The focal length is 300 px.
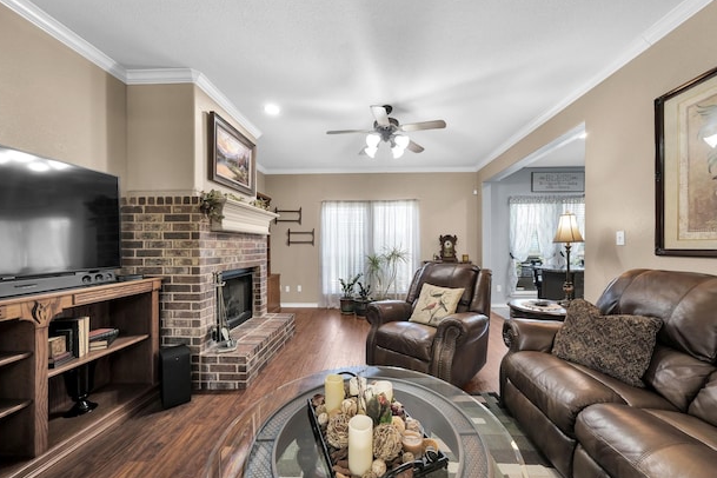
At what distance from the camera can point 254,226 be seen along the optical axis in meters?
3.32

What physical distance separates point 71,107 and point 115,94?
0.44 meters

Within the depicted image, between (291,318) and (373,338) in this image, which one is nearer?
(373,338)

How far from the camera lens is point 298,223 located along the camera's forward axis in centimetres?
555

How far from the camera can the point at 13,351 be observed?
4.98ft

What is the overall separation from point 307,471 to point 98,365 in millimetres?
2129

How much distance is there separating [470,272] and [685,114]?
176 centimetres

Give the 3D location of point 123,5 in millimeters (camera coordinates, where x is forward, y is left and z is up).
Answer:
(1757, 1376, 1368)

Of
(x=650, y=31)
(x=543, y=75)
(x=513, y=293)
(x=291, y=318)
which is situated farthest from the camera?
(x=513, y=293)

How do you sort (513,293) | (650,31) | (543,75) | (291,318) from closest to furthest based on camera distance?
(650,31) < (543,75) < (291,318) < (513,293)

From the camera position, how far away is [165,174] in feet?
8.19

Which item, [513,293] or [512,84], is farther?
[513,293]

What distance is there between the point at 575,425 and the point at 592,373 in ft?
1.27

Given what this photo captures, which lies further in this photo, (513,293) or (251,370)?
(513,293)

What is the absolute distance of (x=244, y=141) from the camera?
3.30m

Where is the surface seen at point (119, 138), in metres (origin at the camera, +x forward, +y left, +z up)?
(2.43, 1.92, 0.81)

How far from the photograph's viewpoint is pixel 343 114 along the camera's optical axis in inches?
126

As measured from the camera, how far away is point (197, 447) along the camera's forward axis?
1.79 m

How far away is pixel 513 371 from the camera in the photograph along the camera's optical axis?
1.90m

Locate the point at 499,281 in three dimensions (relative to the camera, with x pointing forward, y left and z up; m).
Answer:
(5.44, -2.53, -0.76)

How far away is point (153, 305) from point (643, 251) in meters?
3.57

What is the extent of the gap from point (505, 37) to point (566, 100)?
1275 millimetres

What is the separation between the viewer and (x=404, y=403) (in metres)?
1.55
